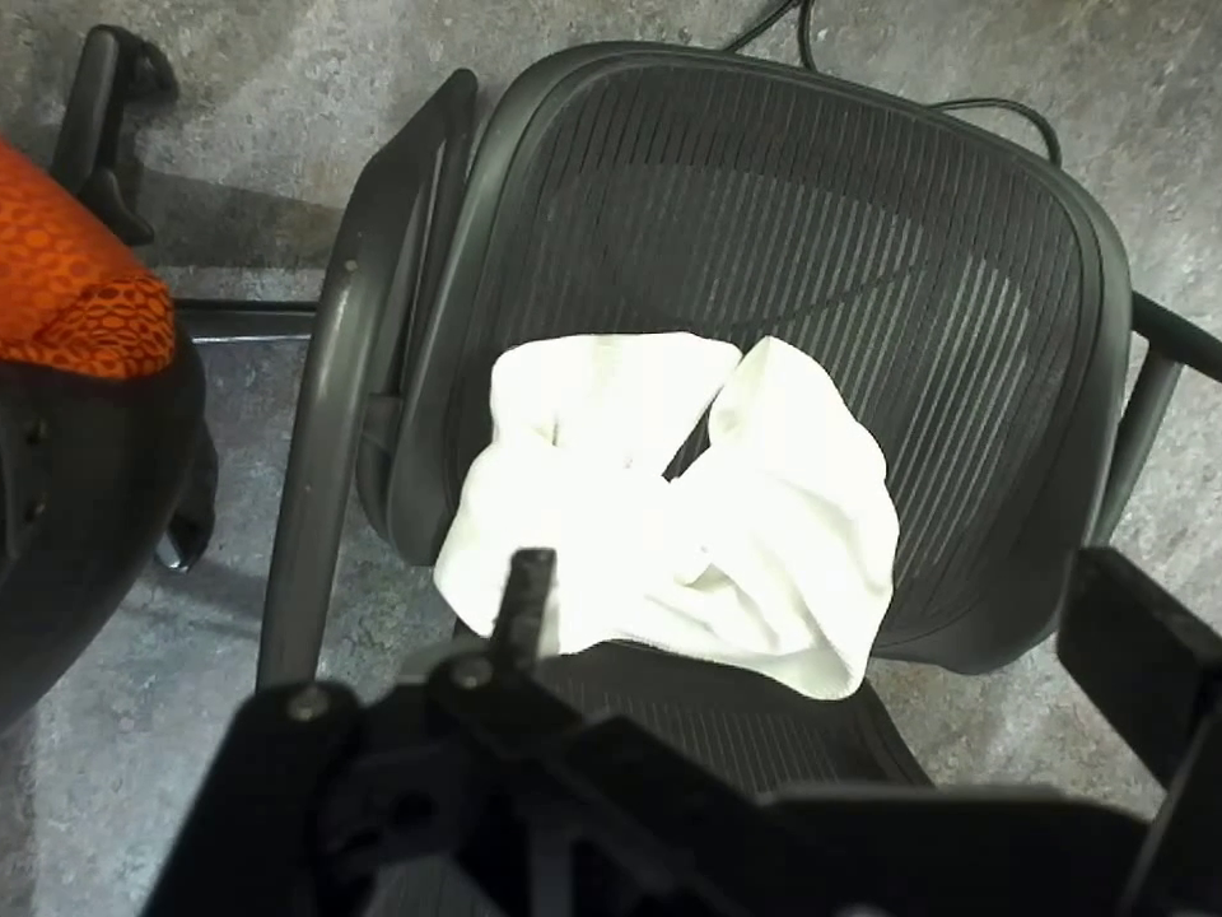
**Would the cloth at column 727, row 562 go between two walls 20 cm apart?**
No.

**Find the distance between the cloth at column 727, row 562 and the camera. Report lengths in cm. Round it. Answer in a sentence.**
In camera coordinates, the cloth at column 727, row 562 has a depth of 67 cm.

